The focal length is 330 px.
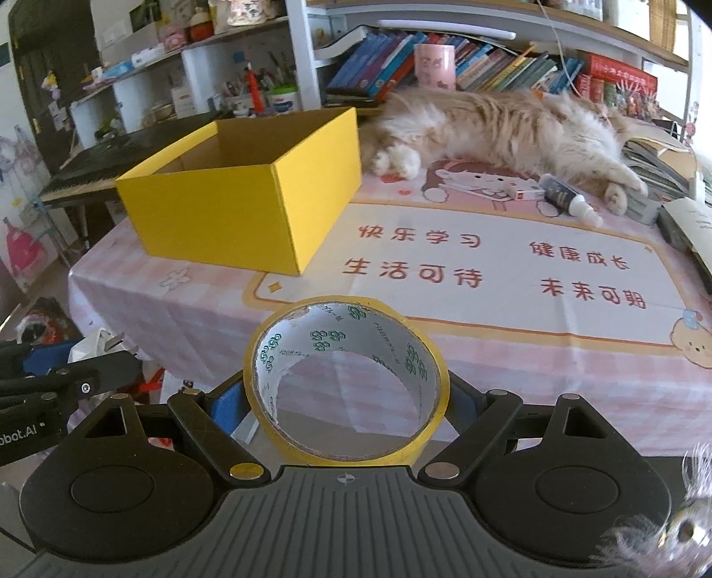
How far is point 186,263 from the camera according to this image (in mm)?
362

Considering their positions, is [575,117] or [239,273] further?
[575,117]

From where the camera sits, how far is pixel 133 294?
13.46 inches

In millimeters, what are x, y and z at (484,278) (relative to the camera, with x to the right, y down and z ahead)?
(133, -17, 295)

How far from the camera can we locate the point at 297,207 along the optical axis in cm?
28.9

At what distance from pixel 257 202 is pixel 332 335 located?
6.60 inches

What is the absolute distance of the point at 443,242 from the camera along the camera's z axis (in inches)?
13.35

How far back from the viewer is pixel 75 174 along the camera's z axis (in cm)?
84.5

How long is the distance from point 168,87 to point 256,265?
1227 millimetres

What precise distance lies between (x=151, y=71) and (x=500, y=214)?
4.452 ft

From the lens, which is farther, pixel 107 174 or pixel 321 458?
pixel 107 174

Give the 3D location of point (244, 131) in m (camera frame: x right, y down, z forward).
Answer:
(-0.149, -0.248, 0.445)

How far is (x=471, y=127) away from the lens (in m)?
0.465

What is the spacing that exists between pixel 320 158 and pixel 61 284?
231.5 cm

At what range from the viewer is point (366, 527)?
4.3 centimetres

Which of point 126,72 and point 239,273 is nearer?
point 239,273

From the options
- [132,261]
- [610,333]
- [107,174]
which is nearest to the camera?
[610,333]

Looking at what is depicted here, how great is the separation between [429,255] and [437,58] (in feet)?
1.650

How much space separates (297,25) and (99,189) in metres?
0.646

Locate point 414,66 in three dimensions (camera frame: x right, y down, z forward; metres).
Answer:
(0.165, -0.529, 0.625)

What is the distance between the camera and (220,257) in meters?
0.338

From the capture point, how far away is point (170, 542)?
3.5 centimetres

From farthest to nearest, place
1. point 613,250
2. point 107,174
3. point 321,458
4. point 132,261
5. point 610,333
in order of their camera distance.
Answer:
1. point 107,174
2. point 132,261
3. point 613,250
4. point 610,333
5. point 321,458
